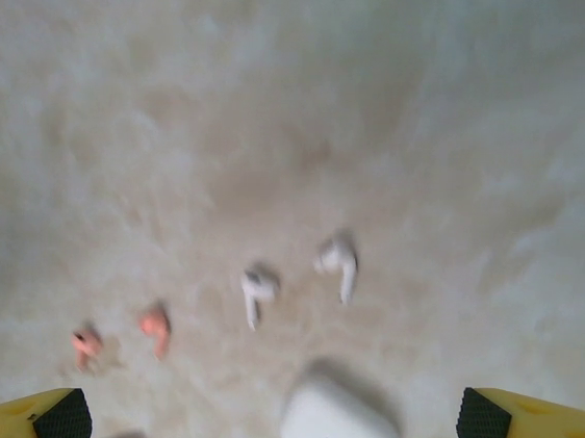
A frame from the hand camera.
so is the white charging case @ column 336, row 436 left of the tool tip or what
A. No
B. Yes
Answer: A
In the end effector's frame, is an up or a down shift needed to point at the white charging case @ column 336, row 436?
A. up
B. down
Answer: B
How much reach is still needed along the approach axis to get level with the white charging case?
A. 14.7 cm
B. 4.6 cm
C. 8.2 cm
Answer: C
